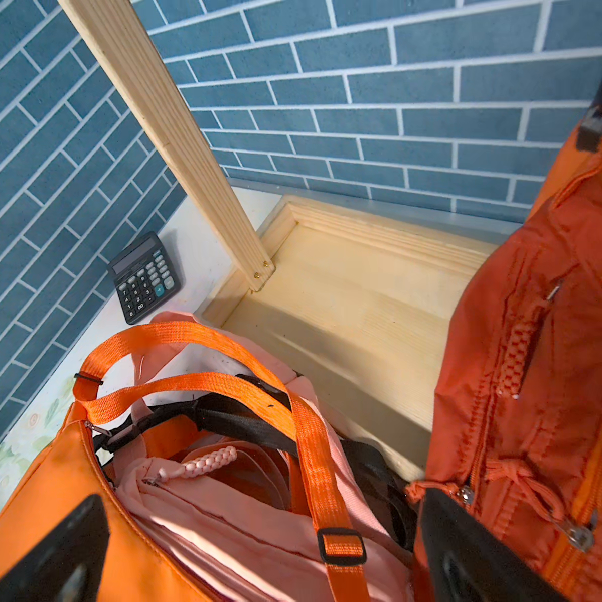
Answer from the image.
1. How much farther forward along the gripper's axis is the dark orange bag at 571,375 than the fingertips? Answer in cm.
About 12.2 cm along the axis.
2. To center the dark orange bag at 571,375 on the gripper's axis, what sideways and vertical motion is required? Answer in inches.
The gripper should go 8.2 in to the right and 1.9 in down.
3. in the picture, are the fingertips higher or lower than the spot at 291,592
The fingertips are higher in the picture.
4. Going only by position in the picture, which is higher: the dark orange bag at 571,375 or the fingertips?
In the picture, the dark orange bag at 571,375 appears higher than the fingertips.
